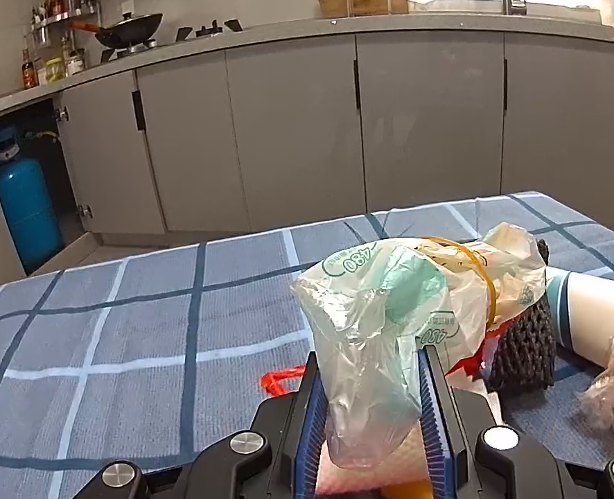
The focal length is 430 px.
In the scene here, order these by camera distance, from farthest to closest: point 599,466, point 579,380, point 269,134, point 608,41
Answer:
point 269,134 > point 608,41 > point 579,380 > point 599,466

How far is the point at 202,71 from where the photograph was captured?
129.8 cm

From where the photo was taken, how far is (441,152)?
47.24 inches

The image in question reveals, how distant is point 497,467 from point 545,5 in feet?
5.955

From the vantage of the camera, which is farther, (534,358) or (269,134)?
(269,134)

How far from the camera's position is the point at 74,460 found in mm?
246

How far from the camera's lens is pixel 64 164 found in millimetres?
1724

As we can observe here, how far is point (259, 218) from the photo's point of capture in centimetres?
149.6

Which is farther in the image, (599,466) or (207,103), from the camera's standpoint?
(207,103)

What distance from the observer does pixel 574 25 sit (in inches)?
34.85

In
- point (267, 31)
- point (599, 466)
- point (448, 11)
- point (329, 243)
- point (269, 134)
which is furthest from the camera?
point (448, 11)

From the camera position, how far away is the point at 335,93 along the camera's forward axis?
1213mm

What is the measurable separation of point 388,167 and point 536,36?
598mm

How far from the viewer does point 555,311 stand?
27.4 centimetres

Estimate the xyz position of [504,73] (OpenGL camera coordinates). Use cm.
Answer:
(53.4, 49.8, -102.9)

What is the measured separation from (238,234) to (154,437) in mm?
1311

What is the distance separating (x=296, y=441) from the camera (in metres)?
0.080

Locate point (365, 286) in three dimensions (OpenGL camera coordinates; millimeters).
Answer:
(16, -10, -118)

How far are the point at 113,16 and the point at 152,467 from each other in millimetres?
2315

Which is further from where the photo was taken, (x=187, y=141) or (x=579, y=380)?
(x=187, y=141)

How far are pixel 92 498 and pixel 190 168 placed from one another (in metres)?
1.510

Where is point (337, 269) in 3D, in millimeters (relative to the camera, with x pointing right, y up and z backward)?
(9, -6, -127)

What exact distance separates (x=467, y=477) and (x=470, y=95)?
47.61 inches
